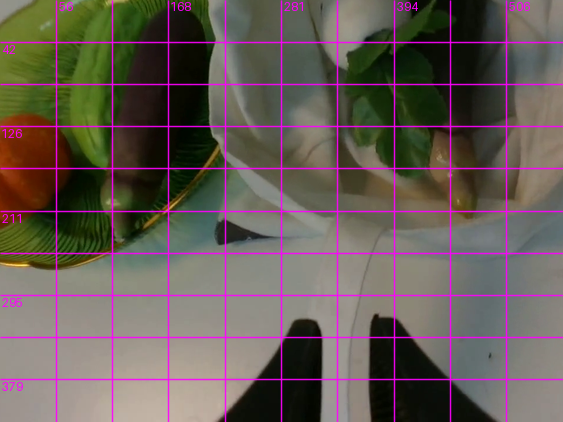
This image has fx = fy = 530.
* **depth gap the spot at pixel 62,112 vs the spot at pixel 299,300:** 3.3 in
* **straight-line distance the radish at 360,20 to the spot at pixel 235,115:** 2.8 in
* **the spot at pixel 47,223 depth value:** 13.6 in
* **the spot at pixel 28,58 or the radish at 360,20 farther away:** the spot at pixel 28,58
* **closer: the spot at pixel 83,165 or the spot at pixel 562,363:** the spot at pixel 562,363
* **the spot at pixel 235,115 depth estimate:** 10.1 in
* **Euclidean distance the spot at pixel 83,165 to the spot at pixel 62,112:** 2.2 in
